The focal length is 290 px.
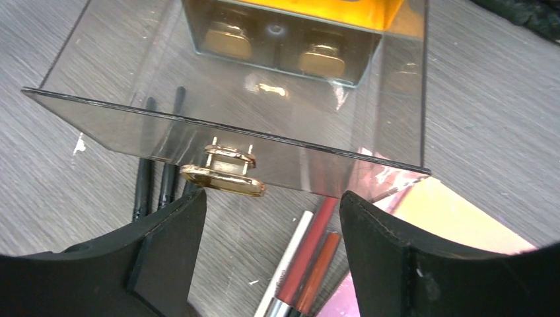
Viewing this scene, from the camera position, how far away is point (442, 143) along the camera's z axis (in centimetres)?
26.6

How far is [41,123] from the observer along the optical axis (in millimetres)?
254

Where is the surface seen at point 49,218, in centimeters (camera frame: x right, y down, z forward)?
(-18.2, 4.5, 22.6)

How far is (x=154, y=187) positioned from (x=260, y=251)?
0.337ft

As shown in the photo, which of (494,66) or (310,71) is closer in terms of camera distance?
(310,71)

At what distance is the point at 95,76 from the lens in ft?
0.895

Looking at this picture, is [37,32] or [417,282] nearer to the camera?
[417,282]

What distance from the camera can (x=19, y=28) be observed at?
0.946 feet

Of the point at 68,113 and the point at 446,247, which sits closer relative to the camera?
the point at 446,247

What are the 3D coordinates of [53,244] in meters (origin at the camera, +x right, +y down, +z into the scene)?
(-0.173, 0.064, 0.220)

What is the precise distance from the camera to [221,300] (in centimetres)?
21.2

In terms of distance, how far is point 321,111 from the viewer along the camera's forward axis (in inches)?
10.68

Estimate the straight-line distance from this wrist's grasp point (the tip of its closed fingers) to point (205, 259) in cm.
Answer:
10.6

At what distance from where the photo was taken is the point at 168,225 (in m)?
0.099

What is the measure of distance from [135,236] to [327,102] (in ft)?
0.739

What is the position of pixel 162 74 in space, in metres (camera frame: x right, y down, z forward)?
(-0.111, -0.086, 0.277)

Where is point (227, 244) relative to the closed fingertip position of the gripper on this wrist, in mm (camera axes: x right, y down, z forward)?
(-36, 47, 77)

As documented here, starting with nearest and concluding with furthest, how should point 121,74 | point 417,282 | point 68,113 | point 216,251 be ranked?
point 417,282
point 68,113
point 216,251
point 121,74

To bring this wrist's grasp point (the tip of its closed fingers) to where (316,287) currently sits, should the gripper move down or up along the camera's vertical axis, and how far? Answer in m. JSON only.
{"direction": "down", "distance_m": 0.075}

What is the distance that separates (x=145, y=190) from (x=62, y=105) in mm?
121

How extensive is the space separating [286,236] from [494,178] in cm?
19.6

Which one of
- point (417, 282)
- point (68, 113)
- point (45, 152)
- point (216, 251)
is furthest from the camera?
point (45, 152)

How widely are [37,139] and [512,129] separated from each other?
0.441 meters

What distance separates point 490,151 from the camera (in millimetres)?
265

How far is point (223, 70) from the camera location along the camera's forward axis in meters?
0.282

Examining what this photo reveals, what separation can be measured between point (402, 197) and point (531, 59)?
0.241 meters

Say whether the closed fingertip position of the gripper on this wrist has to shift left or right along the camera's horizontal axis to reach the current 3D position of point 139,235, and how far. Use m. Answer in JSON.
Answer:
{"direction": "left", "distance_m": 0.038}
